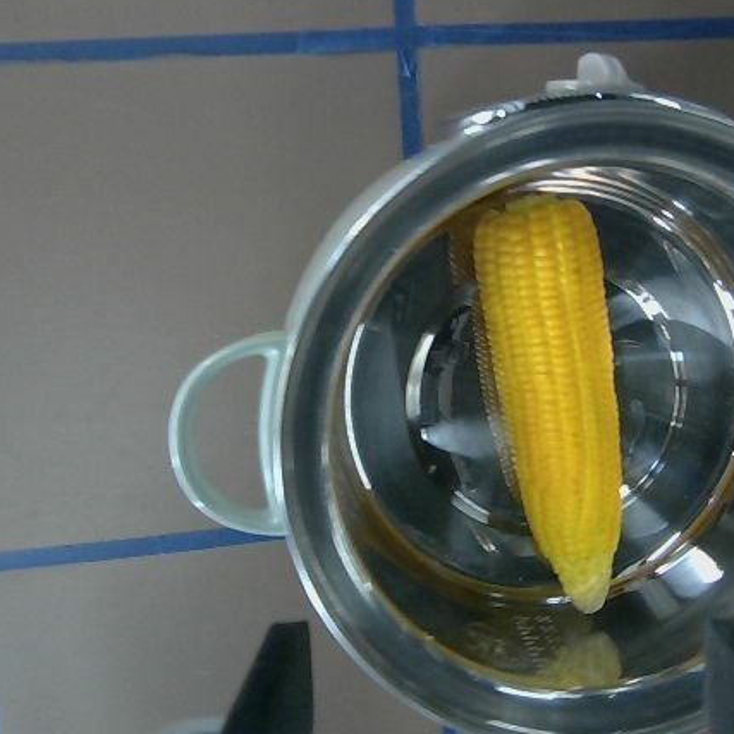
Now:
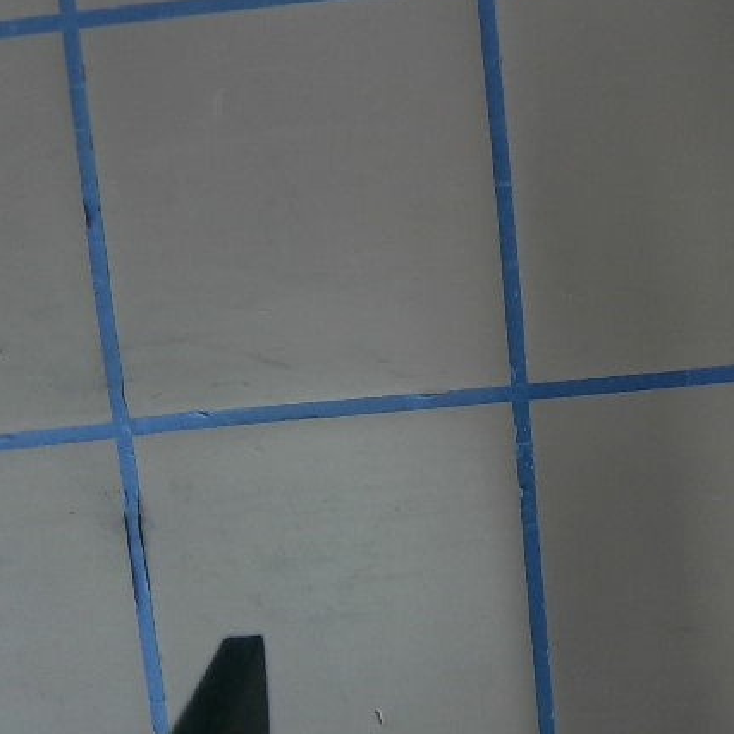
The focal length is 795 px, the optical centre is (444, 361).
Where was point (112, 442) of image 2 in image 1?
out of view
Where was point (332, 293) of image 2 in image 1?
out of view
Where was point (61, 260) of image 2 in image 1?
out of view
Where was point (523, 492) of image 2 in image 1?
out of view
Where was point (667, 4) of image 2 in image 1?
[103, 112]
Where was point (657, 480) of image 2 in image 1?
[131, 656]
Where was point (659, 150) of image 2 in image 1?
[105, 286]
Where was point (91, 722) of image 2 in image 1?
out of view
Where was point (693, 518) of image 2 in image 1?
[176, 694]
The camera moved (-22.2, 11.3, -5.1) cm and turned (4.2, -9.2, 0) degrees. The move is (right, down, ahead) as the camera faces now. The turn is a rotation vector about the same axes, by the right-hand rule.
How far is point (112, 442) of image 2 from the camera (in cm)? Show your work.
Same point in image 1: out of view, so can't triangulate
Depth ≈ 48.1 cm
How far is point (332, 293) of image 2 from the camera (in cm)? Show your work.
Same point in image 1: out of view, so can't triangulate
Depth ≈ 46.7 cm
